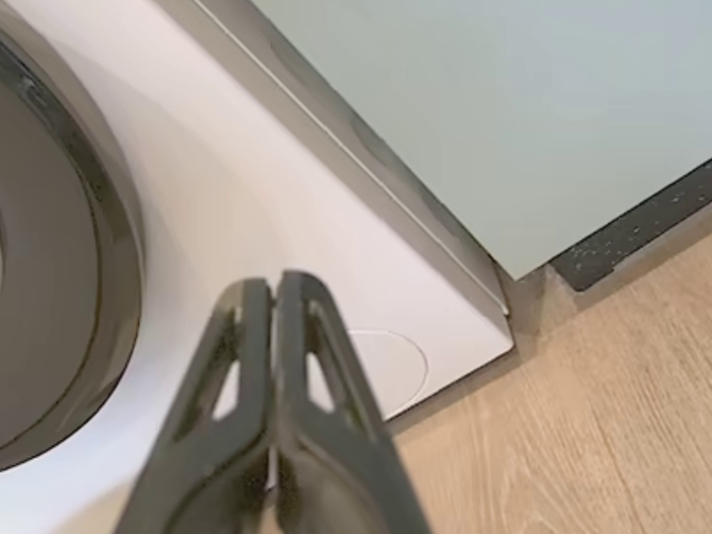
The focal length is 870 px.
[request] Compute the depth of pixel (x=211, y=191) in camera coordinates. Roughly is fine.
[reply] 59 centimetres
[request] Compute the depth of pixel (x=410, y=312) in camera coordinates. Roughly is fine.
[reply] 69 centimetres
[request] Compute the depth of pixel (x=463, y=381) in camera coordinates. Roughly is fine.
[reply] 78 centimetres
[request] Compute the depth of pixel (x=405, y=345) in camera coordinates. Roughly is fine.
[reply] 71 centimetres
